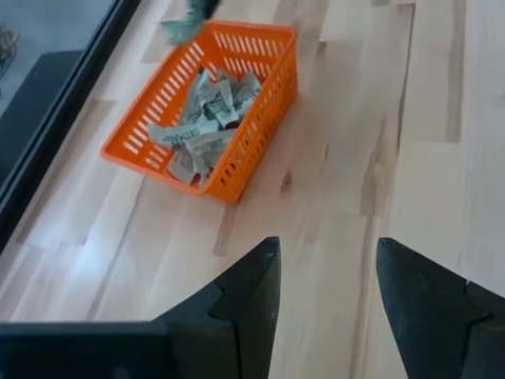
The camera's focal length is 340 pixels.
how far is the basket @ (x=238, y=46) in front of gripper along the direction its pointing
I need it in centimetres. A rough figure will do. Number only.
24
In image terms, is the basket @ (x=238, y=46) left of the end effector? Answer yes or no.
yes
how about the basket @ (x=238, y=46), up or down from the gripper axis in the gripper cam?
up
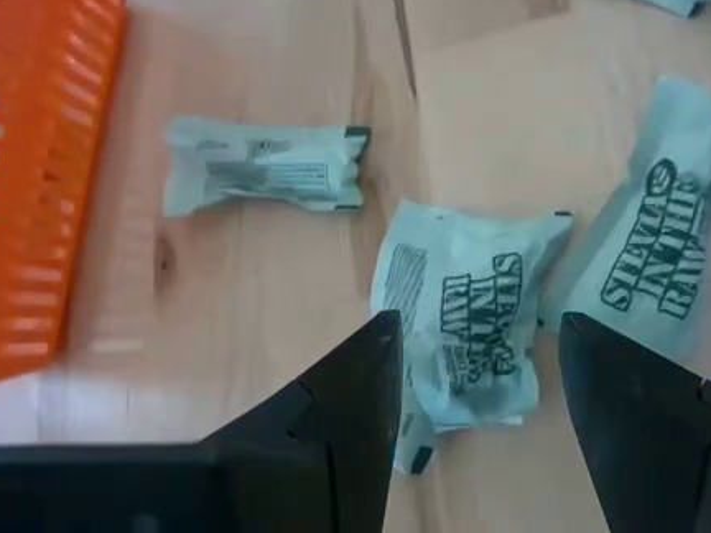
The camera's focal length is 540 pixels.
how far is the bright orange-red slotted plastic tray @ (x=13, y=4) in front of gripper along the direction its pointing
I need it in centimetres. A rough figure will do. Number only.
5
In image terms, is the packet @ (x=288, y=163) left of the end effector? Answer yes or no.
yes
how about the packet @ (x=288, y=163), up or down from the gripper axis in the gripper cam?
up
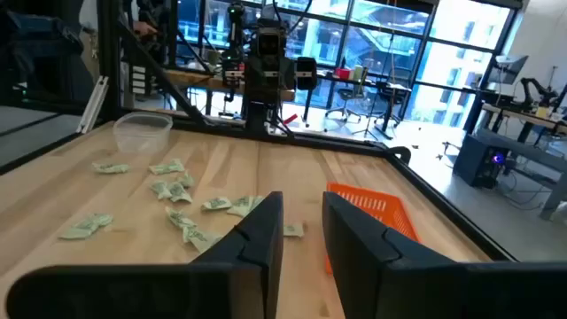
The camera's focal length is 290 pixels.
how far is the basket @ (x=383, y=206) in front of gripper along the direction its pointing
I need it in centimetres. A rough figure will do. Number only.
29
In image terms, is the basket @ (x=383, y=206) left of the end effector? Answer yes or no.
no
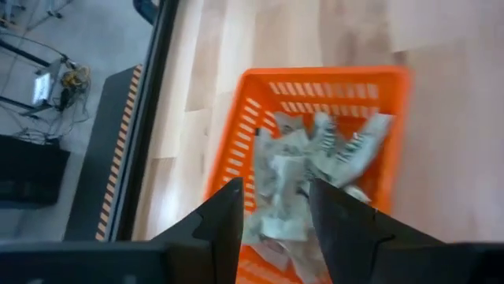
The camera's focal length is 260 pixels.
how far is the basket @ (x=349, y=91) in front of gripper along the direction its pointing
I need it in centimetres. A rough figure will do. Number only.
7
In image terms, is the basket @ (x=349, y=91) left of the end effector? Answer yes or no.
no
